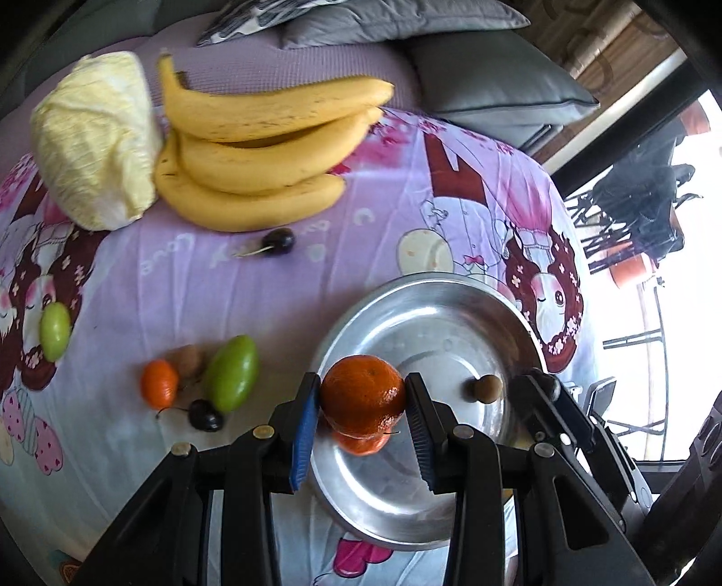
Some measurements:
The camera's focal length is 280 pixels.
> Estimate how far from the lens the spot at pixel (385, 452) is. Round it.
8 in
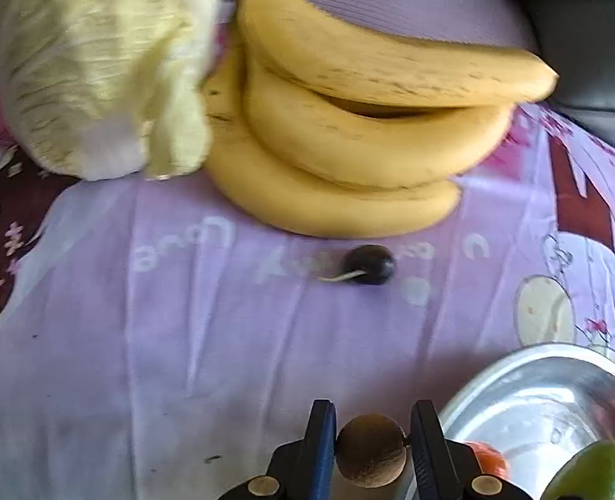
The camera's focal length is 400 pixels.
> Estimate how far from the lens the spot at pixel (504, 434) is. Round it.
8 in
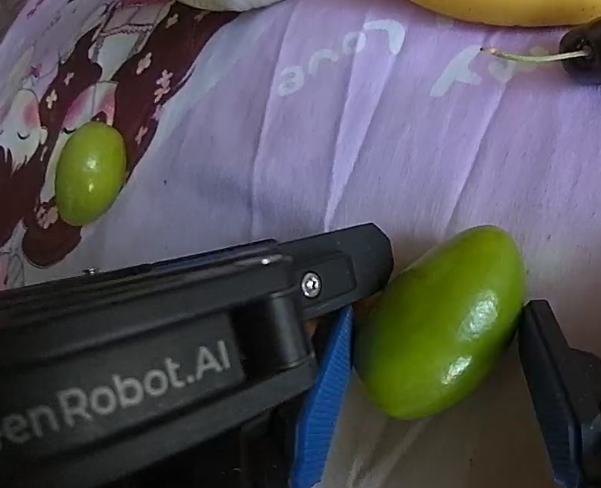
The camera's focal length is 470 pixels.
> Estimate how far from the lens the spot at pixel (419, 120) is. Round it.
6 in
